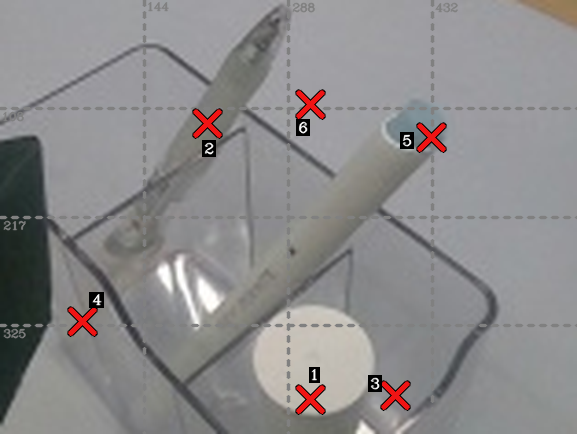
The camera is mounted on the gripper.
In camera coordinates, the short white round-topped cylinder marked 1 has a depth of 17.5 centimeters.
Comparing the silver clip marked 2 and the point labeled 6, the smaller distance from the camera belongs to the silver clip marked 2.
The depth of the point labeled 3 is 23.6 centimeters.
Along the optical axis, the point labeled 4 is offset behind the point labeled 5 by 6.4 centimeters.
